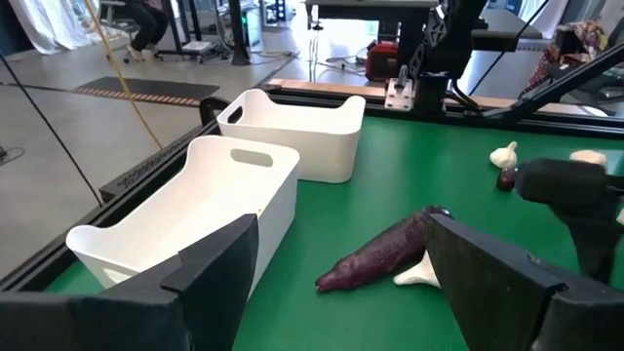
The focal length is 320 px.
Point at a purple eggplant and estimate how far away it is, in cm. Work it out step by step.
Location: (395, 249)
Opposite edges: (375, 237), (394, 270)
Size in pixels = √((394 − 375)² + (270 − 237)²) = 38 px
Physical size ≈ 3.6 cm
Distance from the camera = focal length × physical size / size in pixels = 320 × 3.6 / 38 = 30.3 cm
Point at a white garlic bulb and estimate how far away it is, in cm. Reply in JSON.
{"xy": [419, 274], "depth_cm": 29.1}
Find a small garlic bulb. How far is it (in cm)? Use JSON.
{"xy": [503, 159], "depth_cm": 45.8}
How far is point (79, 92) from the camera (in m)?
3.21
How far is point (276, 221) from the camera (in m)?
0.32
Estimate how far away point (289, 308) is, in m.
0.29
